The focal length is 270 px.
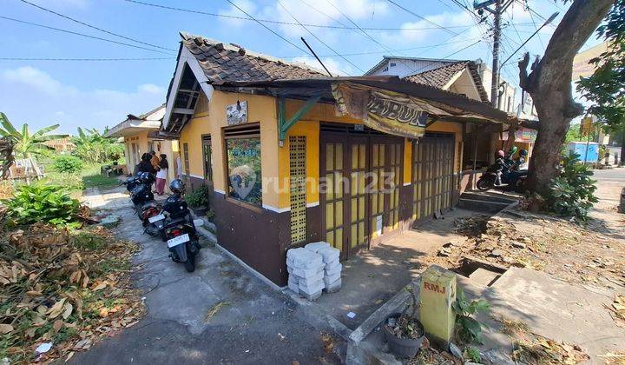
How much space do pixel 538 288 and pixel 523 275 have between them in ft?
1.22

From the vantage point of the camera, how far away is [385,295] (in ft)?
13.8

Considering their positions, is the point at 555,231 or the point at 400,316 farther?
the point at 555,231

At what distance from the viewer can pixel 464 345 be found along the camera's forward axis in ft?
9.18

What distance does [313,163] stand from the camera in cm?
445

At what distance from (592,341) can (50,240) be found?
8008mm

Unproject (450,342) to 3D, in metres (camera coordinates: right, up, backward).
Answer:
(1.37, -1.60, -2.73)

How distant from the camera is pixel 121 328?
11.6 ft

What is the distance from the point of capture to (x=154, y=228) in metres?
6.70

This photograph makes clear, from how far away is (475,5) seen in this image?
11969 mm

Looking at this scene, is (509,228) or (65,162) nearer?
(509,228)

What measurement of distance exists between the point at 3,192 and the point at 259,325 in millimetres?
12545

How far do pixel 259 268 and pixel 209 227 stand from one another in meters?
3.03

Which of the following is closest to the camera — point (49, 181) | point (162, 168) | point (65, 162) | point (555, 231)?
point (555, 231)

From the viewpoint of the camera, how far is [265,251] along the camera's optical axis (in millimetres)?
4469

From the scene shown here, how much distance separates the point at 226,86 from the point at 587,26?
8640 mm

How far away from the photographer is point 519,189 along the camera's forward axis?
399 inches

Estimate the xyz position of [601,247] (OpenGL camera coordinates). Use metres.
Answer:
(5.81, -1.30, -5.48)

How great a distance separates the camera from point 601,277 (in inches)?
168

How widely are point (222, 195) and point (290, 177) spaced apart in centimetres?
201

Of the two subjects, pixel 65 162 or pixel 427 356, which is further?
pixel 65 162

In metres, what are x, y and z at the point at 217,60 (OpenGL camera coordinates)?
(-1.68, 2.16, -4.84)

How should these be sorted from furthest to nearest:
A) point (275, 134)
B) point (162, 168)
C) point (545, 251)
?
point (162, 168) → point (545, 251) → point (275, 134)
